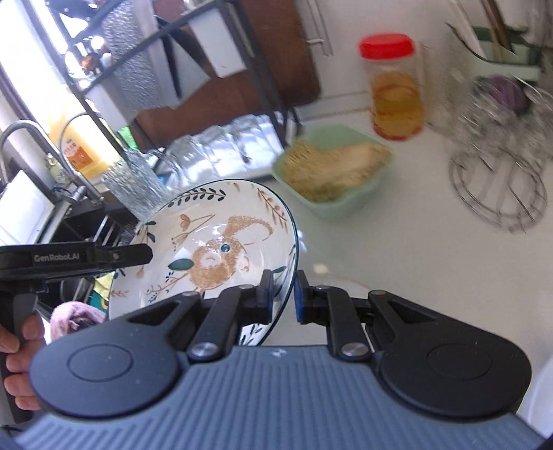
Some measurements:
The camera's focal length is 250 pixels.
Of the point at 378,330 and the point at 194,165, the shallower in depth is the point at 378,330.
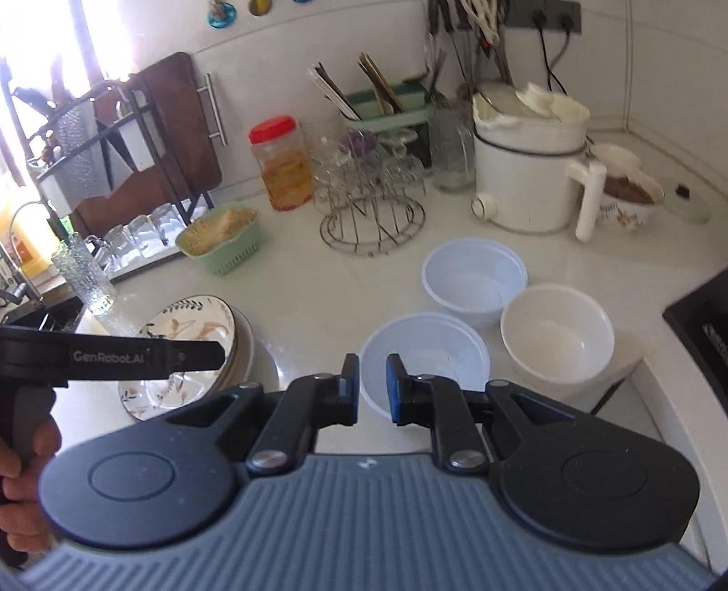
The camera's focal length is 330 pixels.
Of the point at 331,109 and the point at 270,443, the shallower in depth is the point at 270,443.
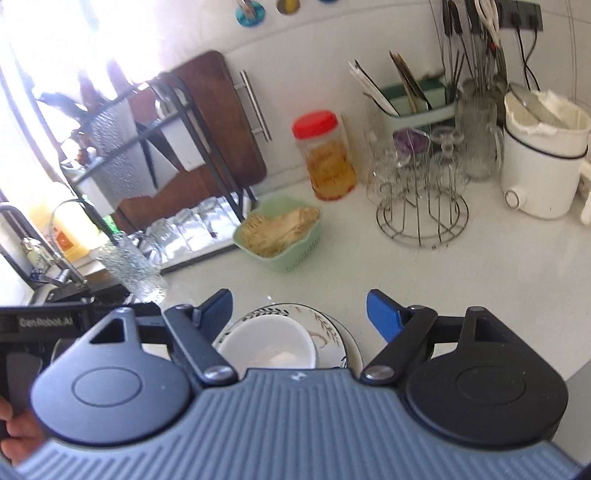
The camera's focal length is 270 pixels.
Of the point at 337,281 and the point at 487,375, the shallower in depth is the point at 487,375.
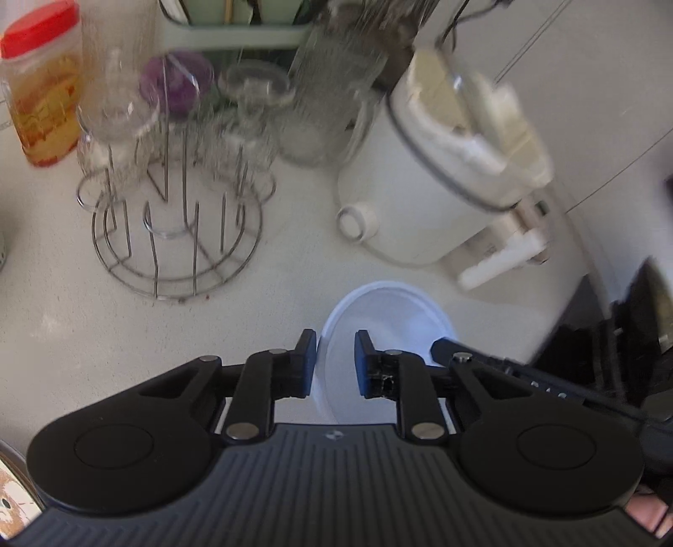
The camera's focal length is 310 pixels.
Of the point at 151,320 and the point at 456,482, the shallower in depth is the point at 456,482.
